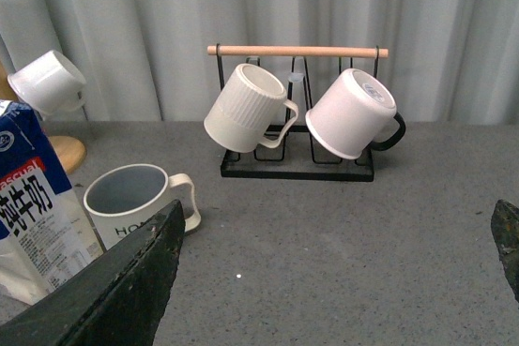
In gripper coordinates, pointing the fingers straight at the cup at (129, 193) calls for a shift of 8.1 inches left and 8.4 inches down.
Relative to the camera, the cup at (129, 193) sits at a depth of 16.9 inches.
